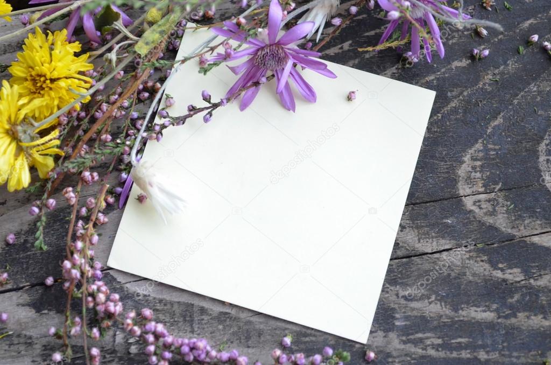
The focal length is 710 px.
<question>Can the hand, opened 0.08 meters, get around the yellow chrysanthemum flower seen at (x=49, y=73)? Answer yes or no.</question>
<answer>yes</answer>
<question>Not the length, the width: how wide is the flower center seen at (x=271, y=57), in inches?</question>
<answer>about 0.4 inches</answer>
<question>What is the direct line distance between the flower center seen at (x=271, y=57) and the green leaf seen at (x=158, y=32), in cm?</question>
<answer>about 4.0 centimeters</answer>
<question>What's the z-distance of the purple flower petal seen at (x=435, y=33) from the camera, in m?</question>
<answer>about 0.243 meters</answer>
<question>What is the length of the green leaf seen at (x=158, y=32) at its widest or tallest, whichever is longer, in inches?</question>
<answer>about 0.8 inches</answer>
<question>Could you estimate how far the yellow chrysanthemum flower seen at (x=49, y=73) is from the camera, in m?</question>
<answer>about 0.229 meters</answer>
